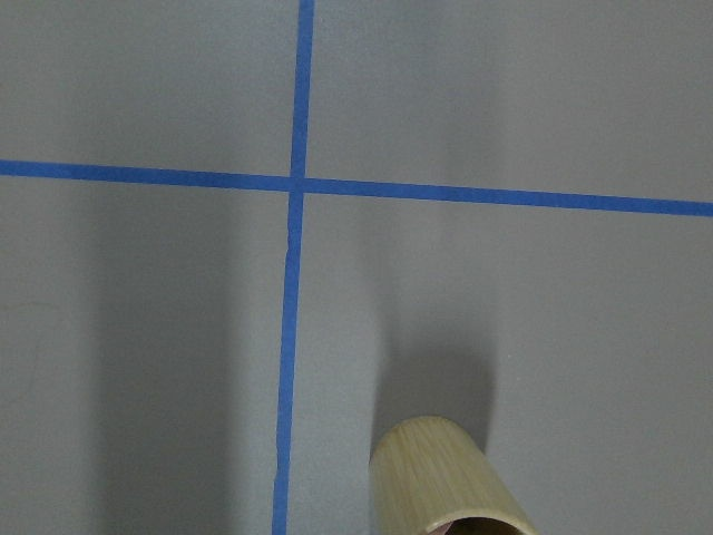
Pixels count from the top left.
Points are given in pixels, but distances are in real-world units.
Straight-line distance, the spot at pixel (618, 398) to the spot at pixel (500, 310)? A rough figure will do. Spell it out.
eleven centimetres
Can you tell how far the spot at pixel (261, 427) is from the camera? A rough figure will do. Spell it out.
thirty-six centimetres
Judging from the image, how far is the spot at pixel (261, 427) from the spot at pixel (665, 206)? A rough figure will do. Spell it out.
thirty-two centimetres
